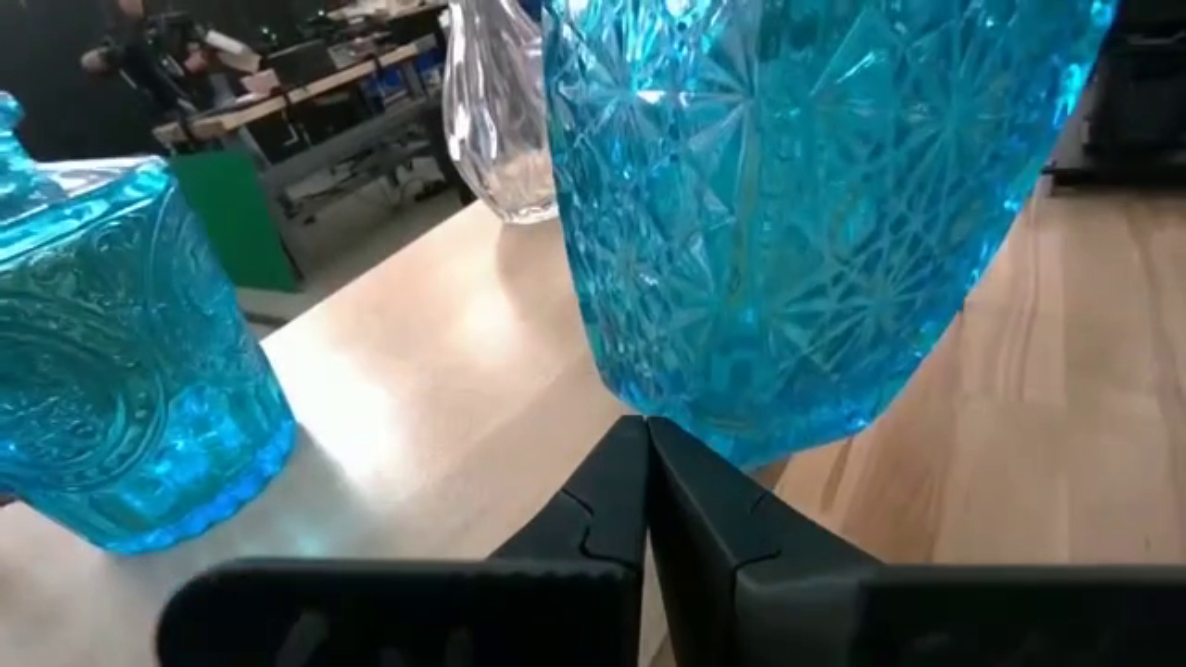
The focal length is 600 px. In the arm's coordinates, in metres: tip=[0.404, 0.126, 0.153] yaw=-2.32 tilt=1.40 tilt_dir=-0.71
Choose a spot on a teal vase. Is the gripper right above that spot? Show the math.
Teal vase: at (145, 415)
Where the gripper would land: (668, 503)
Offset right in the image ≈ -0.105 m
Offset up in the image ≈ 0.016 m
Image right, in the arm's axes = (cos(yaw), sin(yaw)) = (cos(-2.32), sin(-2.32)) = (-0.681, -0.732)
Image up, in the arm's axes = (-sin(yaw), cos(yaw)) = (0.732, -0.681)
Move = offset right * image right + offset up * image up = -0.105 * (-0.681, -0.732) + 0.016 * (0.732, -0.681) = (0.083, 0.066) m
Goal = tip + move = (0.404, 0.126) + (0.083, 0.066) = (0.487, 0.192) m
Distance to move = sqrt(0.083^2 + 0.066^2) = 0.106 m
Lined up (within 0.02 m)? 0.106 >= 0.02, so no
